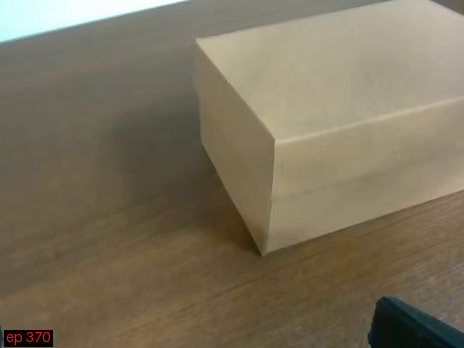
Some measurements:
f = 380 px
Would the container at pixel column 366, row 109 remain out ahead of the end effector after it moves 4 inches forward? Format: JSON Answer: {"value": true}
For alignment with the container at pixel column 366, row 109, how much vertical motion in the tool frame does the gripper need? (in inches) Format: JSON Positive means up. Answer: {"up_in": 0.6}
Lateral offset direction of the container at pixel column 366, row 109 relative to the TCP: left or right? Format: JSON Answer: {"value": "right"}
